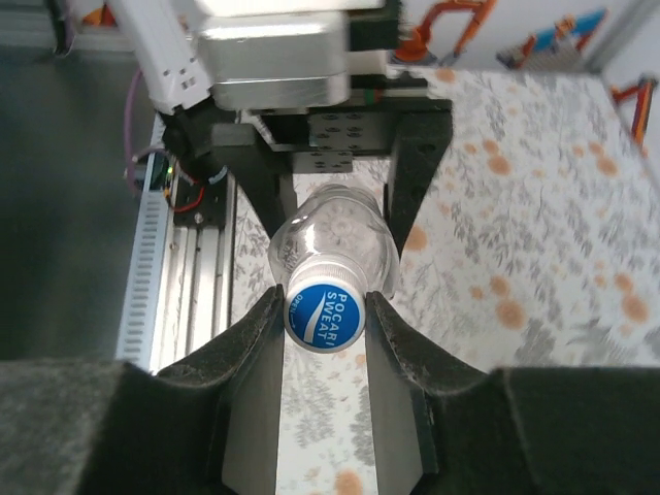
Q: How far is the small round blue plastic cap located at (324, 317) from where the picture was taken?
A: 11.3 cm
Q: How far is point (594, 19) from where the picture was taken?
A: 77.6 cm
Q: How far is point (434, 279) from where the picture was taken?
A: 57.3 cm
Q: How far is point (543, 74) from where the picture was taken?
A: 80.3 cm
Q: How far is point (7, 291) from where the picture was taken?
A: 50.3 cm
